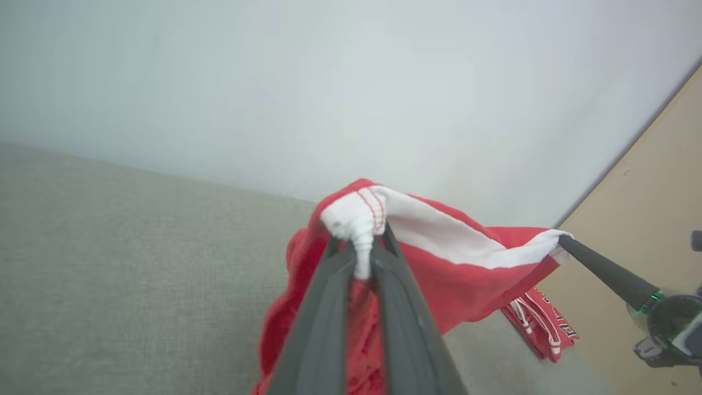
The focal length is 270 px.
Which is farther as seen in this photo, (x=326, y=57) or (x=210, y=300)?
(x=326, y=57)

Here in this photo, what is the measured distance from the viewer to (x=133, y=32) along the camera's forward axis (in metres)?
0.397

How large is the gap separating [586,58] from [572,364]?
2.777ft

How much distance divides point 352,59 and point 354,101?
85 mm

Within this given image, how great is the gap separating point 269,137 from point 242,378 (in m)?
0.475

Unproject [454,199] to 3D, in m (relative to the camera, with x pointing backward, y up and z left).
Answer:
(-0.882, 0.033, -0.338)

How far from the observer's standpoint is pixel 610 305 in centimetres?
101.6

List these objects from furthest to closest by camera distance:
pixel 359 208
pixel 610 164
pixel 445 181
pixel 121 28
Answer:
pixel 610 164 > pixel 445 181 > pixel 121 28 > pixel 359 208

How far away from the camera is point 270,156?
58.7cm

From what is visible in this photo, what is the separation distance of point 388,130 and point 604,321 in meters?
1.179

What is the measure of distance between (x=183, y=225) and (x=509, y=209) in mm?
1095

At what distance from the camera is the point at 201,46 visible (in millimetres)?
441

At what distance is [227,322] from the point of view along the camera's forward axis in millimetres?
222

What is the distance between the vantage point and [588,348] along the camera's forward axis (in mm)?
1019

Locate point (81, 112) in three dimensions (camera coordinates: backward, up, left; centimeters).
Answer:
(-42.1, 16.3, 45.8)

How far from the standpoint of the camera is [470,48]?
2.038 ft

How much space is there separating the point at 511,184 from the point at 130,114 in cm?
109.3

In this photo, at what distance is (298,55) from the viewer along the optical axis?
505 mm

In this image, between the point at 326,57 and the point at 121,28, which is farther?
the point at 326,57

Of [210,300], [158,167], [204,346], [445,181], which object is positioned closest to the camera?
[204,346]

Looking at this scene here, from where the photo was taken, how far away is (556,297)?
116.9 centimetres

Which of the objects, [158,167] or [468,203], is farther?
[468,203]

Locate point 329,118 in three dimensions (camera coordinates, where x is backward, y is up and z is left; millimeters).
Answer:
(-592, 203, 51)
